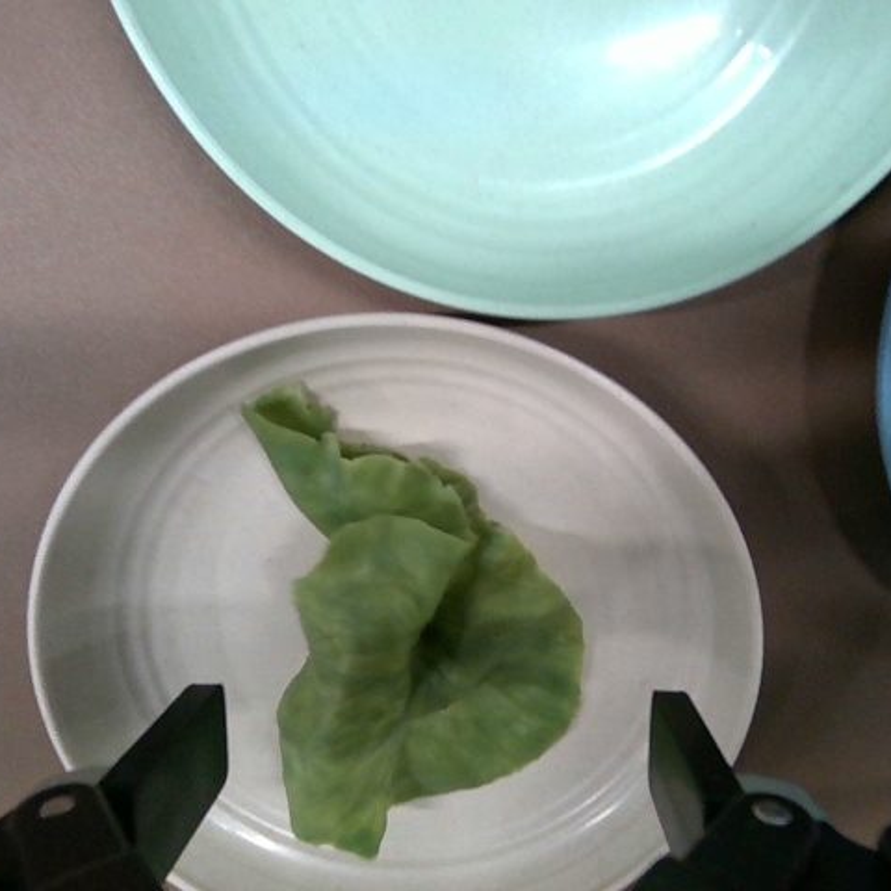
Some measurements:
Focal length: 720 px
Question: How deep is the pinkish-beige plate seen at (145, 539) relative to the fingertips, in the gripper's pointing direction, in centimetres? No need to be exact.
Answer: 4cm

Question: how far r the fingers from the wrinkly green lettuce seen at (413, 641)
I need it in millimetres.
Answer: 29mm

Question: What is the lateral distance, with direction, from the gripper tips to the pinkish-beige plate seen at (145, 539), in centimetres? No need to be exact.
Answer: 8cm to the left

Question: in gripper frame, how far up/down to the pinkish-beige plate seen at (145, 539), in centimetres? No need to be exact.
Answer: 4cm up

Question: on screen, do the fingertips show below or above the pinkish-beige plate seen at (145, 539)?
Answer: below

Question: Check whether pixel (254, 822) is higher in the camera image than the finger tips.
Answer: no

